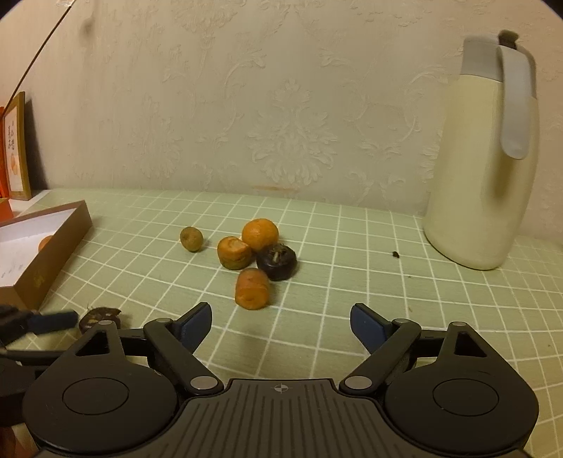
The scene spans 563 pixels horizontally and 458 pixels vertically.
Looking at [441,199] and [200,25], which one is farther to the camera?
[200,25]

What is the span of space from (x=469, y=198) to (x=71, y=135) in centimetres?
79.4

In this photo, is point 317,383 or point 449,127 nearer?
point 317,383

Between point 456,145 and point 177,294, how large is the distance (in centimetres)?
32.9

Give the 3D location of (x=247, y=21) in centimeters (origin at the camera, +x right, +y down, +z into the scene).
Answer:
(-5.0, -32.5, 28.1)

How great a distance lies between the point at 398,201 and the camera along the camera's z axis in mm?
381

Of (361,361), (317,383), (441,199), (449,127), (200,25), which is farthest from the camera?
(200,25)

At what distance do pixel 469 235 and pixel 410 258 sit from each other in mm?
77

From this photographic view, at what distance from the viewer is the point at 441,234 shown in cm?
27.5

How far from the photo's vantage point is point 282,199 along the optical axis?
39.7 cm

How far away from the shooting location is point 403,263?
27.0 centimetres

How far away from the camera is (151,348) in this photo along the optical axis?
0.248 ft

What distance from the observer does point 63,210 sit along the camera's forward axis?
333 millimetres

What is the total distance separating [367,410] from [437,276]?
25.3cm

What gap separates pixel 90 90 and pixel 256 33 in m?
0.394

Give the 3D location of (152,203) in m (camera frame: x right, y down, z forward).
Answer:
(-0.217, -0.068, 0.403)

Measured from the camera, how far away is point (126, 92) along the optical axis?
1.246 feet

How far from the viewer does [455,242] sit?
0.842 ft

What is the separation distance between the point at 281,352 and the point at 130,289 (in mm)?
171

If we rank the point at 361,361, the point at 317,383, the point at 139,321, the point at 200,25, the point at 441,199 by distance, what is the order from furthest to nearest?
1. the point at 200,25
2. the point at 441,199
3. the point at 139,321
4. the point at 361,361
5. the point at 317,383

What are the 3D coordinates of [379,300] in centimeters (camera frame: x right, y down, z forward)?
(9.1, 5.3, 22.8)

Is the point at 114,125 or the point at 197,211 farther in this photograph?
the point at 114,125

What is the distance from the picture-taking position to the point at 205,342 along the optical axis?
0.195 m
